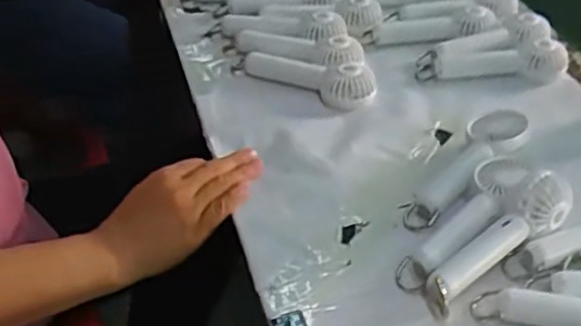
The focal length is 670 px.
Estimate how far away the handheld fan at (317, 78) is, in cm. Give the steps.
Endpoints: (243, 70), (376, 83)
True size ≈ 14.3 cm
Size in the image = √((376 - 243)² + (83 - 70)²) = 134 px
Depth = focal length · true size / size in the image = 670 · 14.3 / 134 = 71.5 cm
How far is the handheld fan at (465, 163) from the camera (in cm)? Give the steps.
Endpoints: (403, 223), (520, 112)
True size ≈ 14.5 cm
Size in the image = √((520 - 403)² + (223 - 112)²) = 161 px
Depth = focal length · true size / size in the image = 670 · 14.5 / 161 = 60.3 cm
